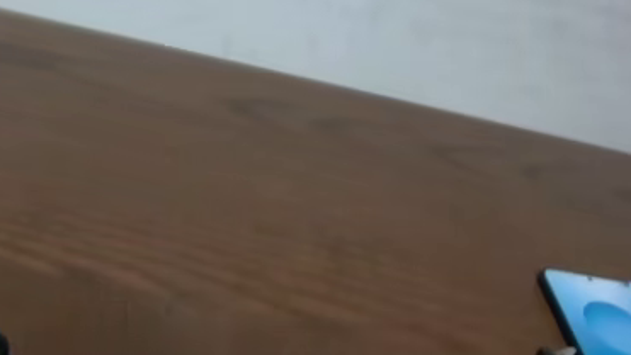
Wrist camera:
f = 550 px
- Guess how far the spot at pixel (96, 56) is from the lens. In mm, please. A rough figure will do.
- About 529 millimetres.
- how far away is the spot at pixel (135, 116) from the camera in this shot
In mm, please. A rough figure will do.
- About 456 millimetres.
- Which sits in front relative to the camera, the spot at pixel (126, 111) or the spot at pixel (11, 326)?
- The spot at pixel (11, 326).
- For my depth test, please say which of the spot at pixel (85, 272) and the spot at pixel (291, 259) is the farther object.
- The spot at pixel (291, 259).
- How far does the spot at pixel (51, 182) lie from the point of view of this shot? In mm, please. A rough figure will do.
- About 358 millimetres.
